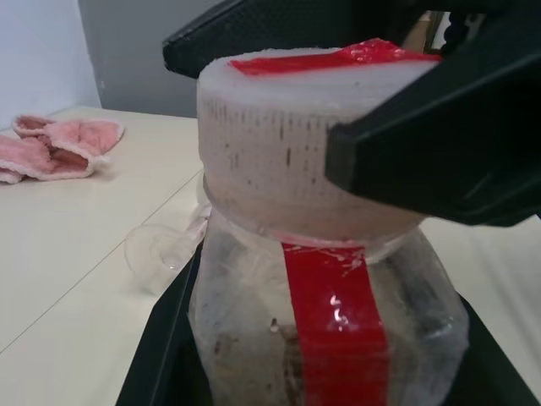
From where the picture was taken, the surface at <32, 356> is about 20.9 cm away.
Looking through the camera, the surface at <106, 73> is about 71.9 cm away.
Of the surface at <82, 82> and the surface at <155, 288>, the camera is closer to the surface at <155, 288>.
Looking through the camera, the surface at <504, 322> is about 23.9 cm away.
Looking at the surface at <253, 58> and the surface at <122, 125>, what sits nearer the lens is the surface at <253, 58>.
